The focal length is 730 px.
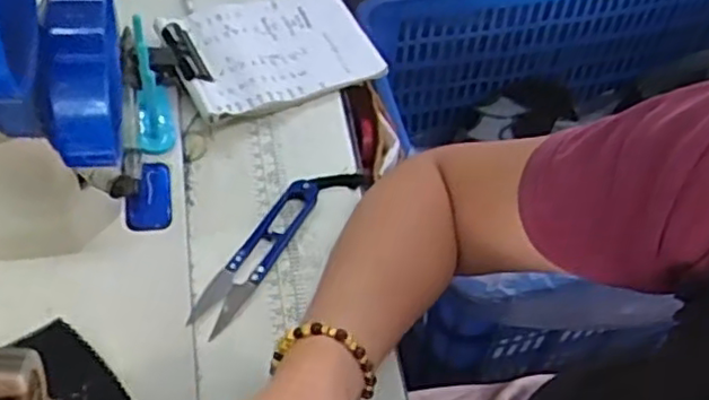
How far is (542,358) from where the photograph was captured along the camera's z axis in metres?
0.910

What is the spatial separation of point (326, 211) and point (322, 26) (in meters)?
0.184

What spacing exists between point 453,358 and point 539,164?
509 millimetres

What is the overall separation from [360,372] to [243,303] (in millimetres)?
157

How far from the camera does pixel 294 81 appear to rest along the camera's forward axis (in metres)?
0.552

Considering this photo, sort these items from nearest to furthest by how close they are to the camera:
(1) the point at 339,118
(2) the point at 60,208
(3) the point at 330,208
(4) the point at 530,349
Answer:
(2) the point at 60,208 → (3) the point at 330,208 → (1) the point at 339,118 → (4) the point at 530,349

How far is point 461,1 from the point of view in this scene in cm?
98.8

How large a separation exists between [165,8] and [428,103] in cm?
55.6

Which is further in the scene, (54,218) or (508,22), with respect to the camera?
(508,22)

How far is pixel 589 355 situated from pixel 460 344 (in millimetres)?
192

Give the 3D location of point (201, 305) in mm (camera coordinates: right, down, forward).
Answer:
(-93, 64, 448)

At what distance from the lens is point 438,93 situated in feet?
3.643

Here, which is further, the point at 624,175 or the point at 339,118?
the point at 339,118

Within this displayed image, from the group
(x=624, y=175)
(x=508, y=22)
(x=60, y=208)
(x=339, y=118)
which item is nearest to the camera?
(x=624, y=175)

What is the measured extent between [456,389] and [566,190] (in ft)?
1.225

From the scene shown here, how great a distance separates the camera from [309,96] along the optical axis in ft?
1.789

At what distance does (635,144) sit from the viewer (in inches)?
12.55

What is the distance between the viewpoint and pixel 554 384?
0.614 metres

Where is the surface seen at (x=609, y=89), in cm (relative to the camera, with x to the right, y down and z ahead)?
(40.5, -17.5, 116.6)

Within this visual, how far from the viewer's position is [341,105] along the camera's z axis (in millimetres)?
547

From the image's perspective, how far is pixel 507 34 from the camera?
1.020m

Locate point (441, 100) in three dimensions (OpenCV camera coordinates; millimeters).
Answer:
(134, -153, 1125)

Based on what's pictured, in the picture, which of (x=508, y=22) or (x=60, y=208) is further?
(x=508, y=22)
